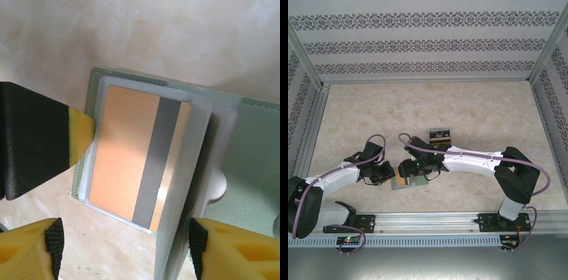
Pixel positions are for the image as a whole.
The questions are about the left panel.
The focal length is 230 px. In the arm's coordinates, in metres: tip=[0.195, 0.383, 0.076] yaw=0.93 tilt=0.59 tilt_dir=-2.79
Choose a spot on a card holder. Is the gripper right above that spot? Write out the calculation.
Card holder: pixel (271, 146)
Where the gripper would land: (171, 188)
Gap right in the image ≈ 0.051 m
Gap up in the image ≈ 0.028 m
Image right, in the arm's axes = (cos(yaw), sin(yaw)) = (cos(0.93), sin(0.93)) = (0.598, 0.802)
Image up, in the arm's axes = (-sin(yaw), cos(yaw)) = (-0.802, 0.598)
Move = gap right · image right + gap up · image up = 0.051 · (0.598, 0.802) + 0.028 · (-0.802, 0.598) = (0.008, 0.058) m
Target = tip + move = (0.195, 0.383) + (0.008, 0.058) = (0.203, 0.441) m
Length of the move = √(0.008² + 0.058²) = 0.059 m
Lined up (within 0.02 m)? 0.059 ≥ 0.02, so no
